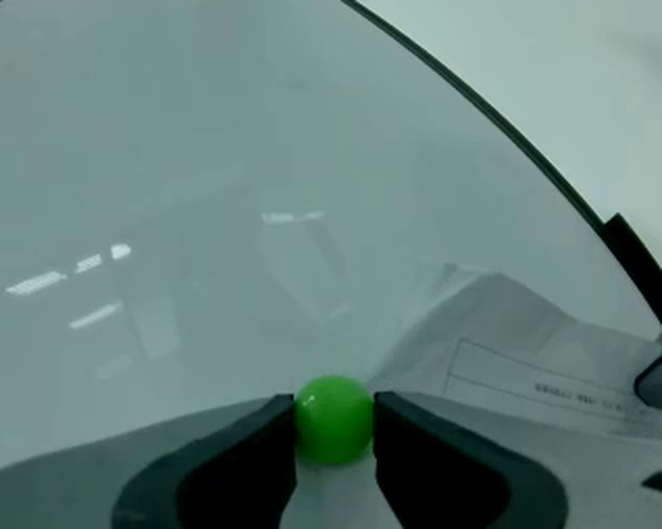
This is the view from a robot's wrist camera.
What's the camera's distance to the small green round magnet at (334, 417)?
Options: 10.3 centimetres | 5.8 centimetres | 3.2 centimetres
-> 10.3 centimetres
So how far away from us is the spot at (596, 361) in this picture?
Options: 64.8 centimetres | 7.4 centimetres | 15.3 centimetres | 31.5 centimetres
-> 15.3 centimetres
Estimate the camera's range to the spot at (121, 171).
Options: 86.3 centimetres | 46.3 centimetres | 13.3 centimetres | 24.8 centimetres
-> 13.3 centimetres
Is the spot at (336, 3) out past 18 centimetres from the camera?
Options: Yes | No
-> Yes
